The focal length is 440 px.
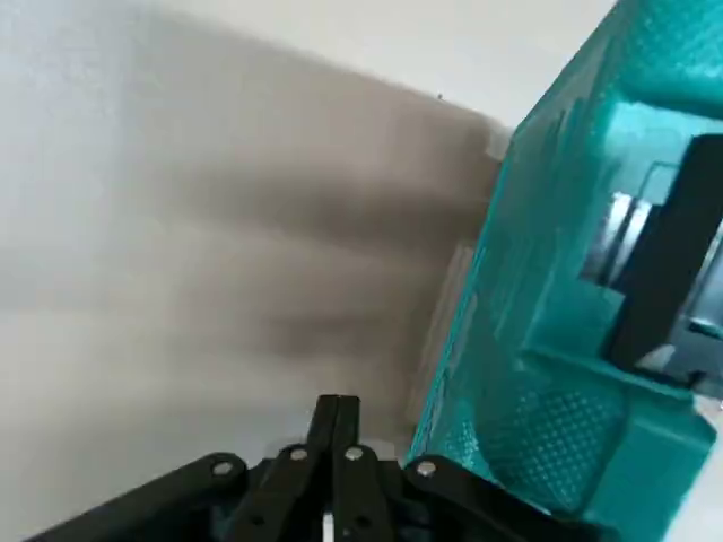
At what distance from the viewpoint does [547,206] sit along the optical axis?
14.8 centimetres

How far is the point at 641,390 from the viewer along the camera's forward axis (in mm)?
119

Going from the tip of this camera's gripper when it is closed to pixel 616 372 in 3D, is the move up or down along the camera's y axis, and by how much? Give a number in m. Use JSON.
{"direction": "up", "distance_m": 0.025}

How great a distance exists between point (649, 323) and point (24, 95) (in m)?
0.273

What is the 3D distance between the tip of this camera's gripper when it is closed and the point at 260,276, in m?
0.146

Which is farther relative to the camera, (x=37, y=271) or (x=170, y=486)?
(x=37, y=271)

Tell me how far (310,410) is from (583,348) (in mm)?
240

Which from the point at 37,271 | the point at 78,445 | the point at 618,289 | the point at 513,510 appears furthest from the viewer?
the point at 78,445

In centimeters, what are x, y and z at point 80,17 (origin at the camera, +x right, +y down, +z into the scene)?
(-13.4, -12.4, 20.7)

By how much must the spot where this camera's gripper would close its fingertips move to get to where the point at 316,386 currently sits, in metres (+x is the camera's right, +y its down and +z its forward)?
(-0.026, 0.030, 0.167)

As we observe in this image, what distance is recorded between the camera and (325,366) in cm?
32.1

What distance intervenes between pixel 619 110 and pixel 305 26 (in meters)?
0.187

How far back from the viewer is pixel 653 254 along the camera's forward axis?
11.1 cm

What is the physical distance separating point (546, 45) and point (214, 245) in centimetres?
26.8

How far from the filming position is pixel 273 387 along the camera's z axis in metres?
0.309

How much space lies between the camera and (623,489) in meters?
0.116

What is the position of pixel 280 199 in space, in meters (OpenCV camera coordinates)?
(-0.051, -0.048, 0.269)

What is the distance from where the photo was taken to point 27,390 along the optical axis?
0.820 feet

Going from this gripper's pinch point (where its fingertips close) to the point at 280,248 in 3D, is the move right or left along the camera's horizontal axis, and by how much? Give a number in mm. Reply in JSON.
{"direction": "left", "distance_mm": 44}

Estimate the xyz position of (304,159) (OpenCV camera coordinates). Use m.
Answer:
(-0.036, -0.072, 0.267)

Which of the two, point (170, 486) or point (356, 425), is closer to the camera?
point (170, 486)

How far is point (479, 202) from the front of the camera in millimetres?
327

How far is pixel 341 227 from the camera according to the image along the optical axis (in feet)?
0.953

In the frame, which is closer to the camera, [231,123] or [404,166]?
[231,123]

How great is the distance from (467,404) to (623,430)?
74 millimetres

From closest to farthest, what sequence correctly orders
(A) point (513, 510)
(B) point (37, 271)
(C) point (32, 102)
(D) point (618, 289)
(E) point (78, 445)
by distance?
(A) point (513, 510)
(D) point (618, 289)
(C) point (32, 102)
(B) point (37, 271)
(E) point (78, 445)

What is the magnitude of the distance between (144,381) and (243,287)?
0.085m
